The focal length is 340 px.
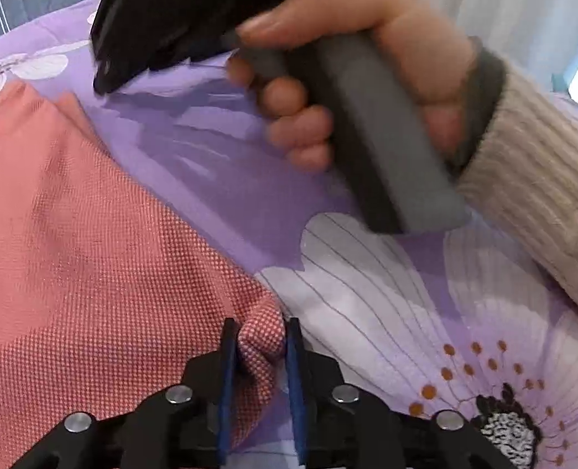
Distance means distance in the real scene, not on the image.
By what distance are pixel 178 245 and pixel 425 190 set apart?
0.091 m

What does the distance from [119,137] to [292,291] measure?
0.126 meters

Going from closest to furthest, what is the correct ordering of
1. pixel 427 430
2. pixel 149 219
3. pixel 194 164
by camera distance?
pixel 427 430 < pixel 149 219 < pixel 194 164

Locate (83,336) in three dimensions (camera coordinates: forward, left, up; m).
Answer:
(0.087, 0.063, -0.031)

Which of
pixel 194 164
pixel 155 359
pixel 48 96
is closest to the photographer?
pixel 155 359

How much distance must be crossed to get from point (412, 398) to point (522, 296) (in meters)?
0.090

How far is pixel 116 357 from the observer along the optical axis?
8.8 cm

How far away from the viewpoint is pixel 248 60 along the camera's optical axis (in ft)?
0.429

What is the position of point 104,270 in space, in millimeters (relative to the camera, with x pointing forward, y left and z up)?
(107, 65, -12)

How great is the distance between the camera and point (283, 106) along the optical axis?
0.416 feet

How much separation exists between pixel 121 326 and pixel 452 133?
13.4 cm

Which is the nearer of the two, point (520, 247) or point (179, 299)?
point (179, 299)

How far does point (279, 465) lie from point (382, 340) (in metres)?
0.060

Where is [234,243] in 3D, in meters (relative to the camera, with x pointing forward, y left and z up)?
(0.134, 0.021, -0.003)

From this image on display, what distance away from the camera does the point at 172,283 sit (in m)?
0.107

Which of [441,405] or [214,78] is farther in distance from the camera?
[214,78]

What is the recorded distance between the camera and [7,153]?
139 mm

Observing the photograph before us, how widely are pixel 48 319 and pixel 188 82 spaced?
177 millimetres

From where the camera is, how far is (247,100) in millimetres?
198

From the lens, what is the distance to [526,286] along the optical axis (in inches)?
5.99

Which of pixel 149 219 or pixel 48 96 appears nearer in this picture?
pixel 149 219

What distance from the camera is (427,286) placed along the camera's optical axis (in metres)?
0.143

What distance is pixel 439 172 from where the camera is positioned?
117mm
